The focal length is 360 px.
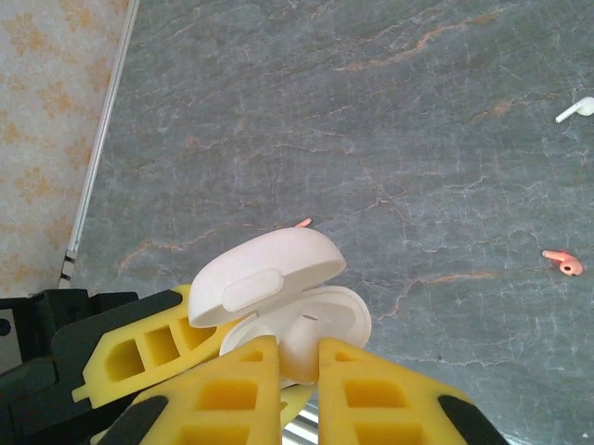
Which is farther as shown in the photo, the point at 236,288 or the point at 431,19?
the point at 431,19

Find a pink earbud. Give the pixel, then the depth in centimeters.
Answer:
(564, 262), 32.4 centimeters

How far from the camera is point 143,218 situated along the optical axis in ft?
1.721

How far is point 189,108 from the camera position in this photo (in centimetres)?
51.2

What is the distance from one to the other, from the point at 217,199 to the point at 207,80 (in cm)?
17.2

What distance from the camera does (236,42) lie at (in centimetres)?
49.2

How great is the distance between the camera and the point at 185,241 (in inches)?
19.39

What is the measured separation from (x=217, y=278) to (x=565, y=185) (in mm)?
365

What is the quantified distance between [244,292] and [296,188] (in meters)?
0.352

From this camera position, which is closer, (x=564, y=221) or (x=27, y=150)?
(x=564, y=221)

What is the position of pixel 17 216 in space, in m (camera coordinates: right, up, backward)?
(-0.445, 0.005, -0.563)

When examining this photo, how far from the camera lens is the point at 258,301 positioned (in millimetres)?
91

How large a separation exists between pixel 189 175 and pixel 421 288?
333mm

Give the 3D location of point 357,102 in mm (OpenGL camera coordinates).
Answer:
(66, 136, -420)

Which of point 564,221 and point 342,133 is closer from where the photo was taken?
point 564,221

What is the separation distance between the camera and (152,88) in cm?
54.2

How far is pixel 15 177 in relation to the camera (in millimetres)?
549

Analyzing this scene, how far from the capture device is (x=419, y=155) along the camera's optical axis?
38.8 cm
